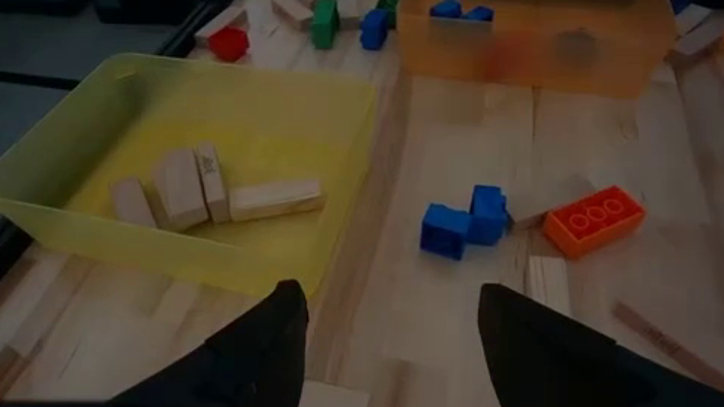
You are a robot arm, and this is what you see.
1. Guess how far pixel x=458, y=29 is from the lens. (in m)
Close to 0.472 m.
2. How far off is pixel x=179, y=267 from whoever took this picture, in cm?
Pixel x=179, y=267 sits about 33.6 cm away.
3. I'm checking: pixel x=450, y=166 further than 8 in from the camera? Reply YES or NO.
YES
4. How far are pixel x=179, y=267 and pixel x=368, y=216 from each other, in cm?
approx 14.7 cm
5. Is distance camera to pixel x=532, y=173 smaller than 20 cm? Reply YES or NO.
NO
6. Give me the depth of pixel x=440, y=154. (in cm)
43.3 cm or so.
